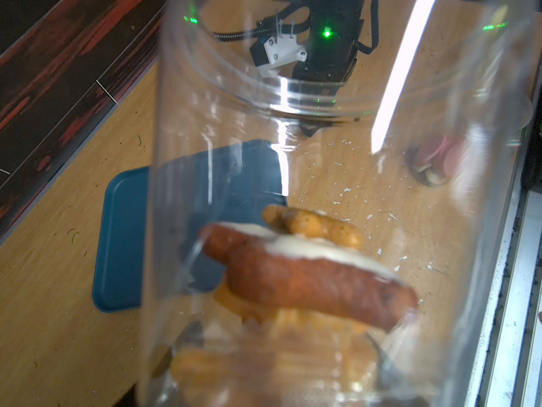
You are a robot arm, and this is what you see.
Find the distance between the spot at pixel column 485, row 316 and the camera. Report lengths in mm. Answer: 277 millimeters, roughly.
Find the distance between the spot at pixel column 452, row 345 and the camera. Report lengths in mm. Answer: 262 millimeters, roughly.
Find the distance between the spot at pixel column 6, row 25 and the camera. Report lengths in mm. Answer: 342 millimeters, roughly.
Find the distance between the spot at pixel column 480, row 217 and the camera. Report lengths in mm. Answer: 305 millimeters, roughly.
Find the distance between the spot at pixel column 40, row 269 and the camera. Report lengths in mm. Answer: 373 millimeters, roughly.
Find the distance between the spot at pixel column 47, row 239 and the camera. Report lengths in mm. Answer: 393 millimeters, roughly.
